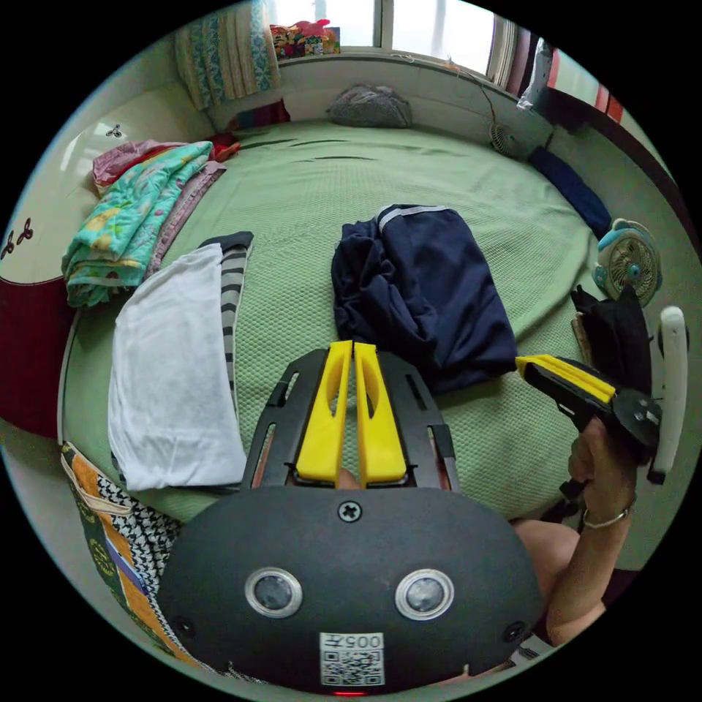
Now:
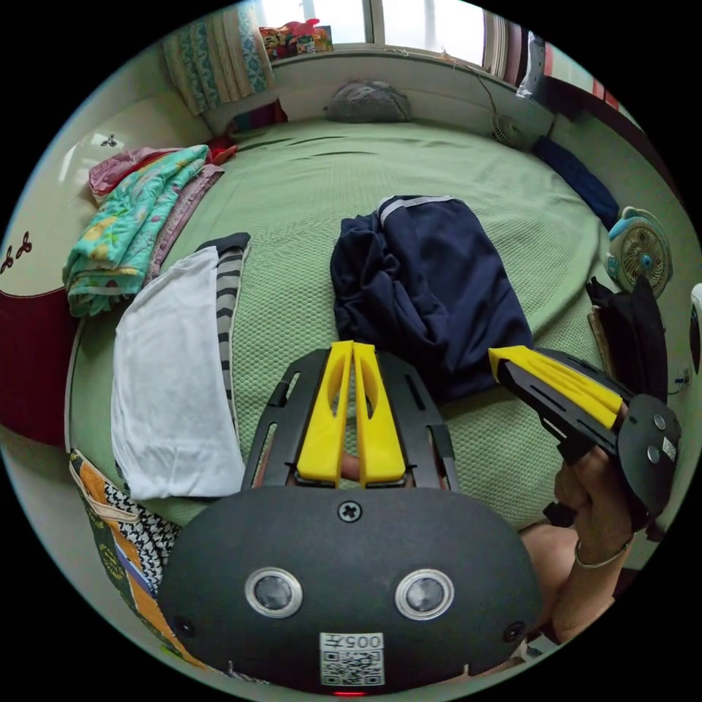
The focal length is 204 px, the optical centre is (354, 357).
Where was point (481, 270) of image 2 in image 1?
[470, 277]
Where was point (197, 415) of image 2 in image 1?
[199, 405]
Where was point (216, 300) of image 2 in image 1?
[220, 295]
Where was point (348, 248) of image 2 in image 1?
[348, 253]
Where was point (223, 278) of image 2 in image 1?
[227, 274]
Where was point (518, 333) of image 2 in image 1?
[501, 335]
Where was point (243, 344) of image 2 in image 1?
[246, 338]
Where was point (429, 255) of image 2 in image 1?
[422, 261]
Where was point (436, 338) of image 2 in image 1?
[426, 336]
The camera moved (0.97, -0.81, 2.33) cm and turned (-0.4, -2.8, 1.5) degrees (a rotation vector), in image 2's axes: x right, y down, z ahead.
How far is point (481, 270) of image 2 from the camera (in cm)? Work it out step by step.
Same point in image 1: (470, 277)
Lens distortion: too large to triangulate
Depth by eye ≈ 26.9 cm
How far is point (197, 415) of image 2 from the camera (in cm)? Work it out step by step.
Same point in image 1: (199, 405)
Lens distortion: too large to triangulate
Depth by eye ≈ 23.3 cm
